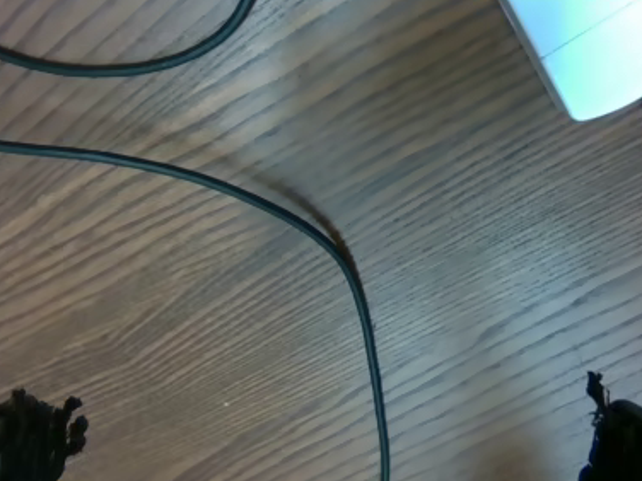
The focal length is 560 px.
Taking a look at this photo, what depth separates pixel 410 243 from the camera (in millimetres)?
251

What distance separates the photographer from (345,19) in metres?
0.210

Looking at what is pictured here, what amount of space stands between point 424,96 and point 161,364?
0.631 ft

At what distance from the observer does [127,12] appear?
0.217 m

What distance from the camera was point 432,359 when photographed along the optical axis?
0.279 metres

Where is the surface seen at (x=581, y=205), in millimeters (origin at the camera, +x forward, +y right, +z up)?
(235, 112, 15)

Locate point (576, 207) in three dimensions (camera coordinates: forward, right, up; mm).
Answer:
(235, 110, 14)

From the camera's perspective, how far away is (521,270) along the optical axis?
252mm

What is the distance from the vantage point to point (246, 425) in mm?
311

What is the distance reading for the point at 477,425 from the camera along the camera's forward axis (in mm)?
296

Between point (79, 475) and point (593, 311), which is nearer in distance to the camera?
point (593, 311)

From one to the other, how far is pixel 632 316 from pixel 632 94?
11.7 centimetres

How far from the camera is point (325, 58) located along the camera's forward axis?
0.714 ft

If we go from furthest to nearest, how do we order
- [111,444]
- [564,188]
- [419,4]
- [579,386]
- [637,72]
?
[111,444], [579,386], [564,188], [419,4], [637,72]

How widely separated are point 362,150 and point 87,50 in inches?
4.73

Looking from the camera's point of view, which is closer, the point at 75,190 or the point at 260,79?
the point at 260,79

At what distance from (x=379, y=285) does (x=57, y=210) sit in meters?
0.156

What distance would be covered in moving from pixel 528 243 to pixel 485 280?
26mm

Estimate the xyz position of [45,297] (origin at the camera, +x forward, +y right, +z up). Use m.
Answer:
(0.285, -0.140, -0.029)

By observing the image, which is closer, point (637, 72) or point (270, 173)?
point (637, 72)

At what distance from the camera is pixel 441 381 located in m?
0.285

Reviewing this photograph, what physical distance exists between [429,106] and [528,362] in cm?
14.0

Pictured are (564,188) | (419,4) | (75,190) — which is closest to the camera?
(419,4)
